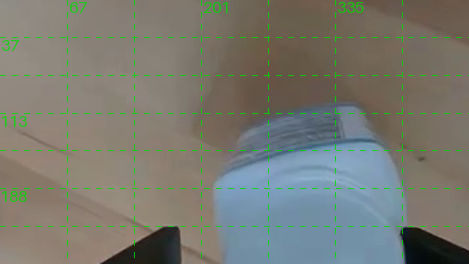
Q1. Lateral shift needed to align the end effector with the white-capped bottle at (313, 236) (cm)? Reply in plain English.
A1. Should be 0.2 centimeters to the right.

